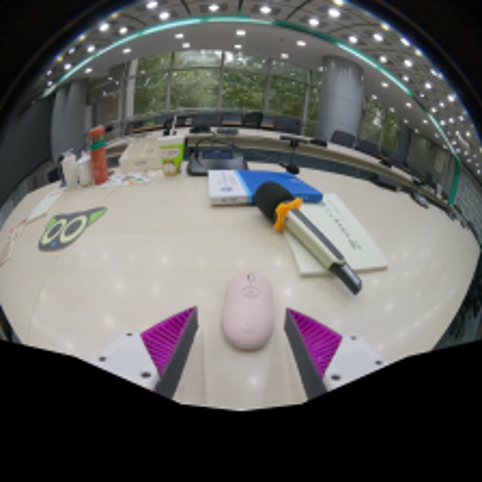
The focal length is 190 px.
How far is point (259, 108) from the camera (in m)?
4.285
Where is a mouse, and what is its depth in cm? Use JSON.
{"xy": [248, 313], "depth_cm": 18.9}
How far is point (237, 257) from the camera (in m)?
0.302
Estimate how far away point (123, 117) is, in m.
3.450
